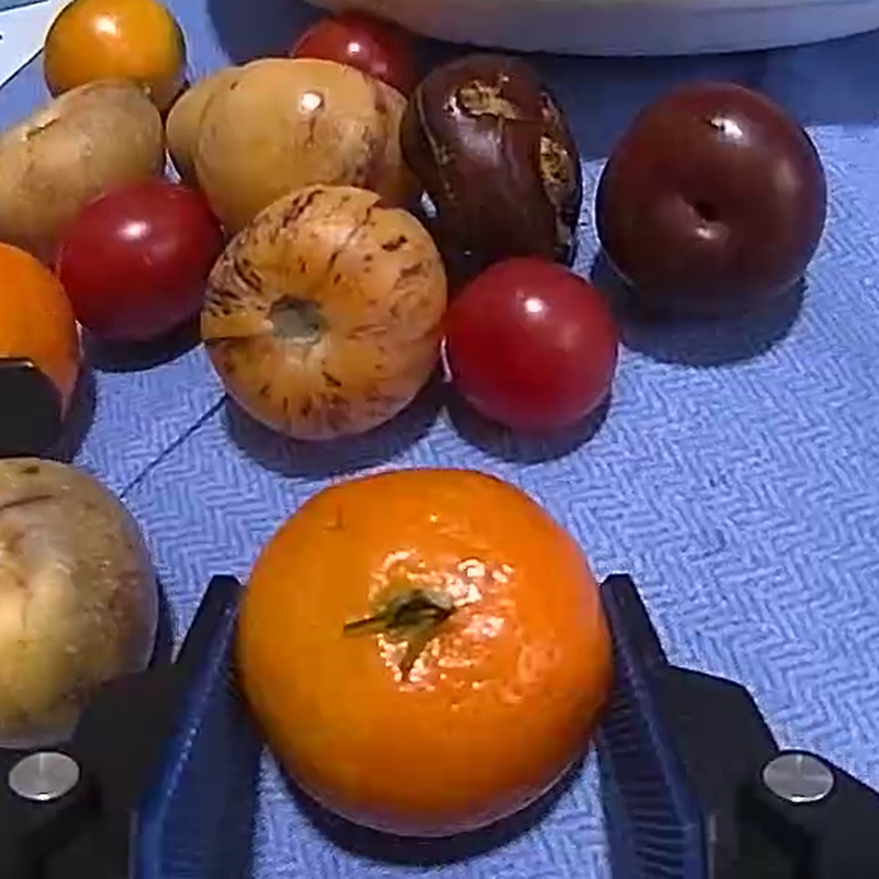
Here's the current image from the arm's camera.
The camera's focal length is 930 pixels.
Reading the photo row by row from the bottom, which of the red tomato at <533, 339> or the yellow tomato at <112, 32> would you reach first? Answer: the red tomato
Would the test x < width / 2 evaluate to true for the yellow tomato at <112, 32>? Answer: yes
If tape were laid horizontally from the left edge of the picture, which would it reach only using more tape, the red tomato at <533, 339> or the yellow tomato at <112, 32>? Answer: the red tomato
Suppose a sheet of paper hides the photo's left half. Would most of the tan fruit at <3, 586> be hidden? Answer: yes
With the camera looking straight north, which compass direction, east or west, leads from the tan fruit at <3, 586> toward the red tomato at <533, 339>? Answer: east
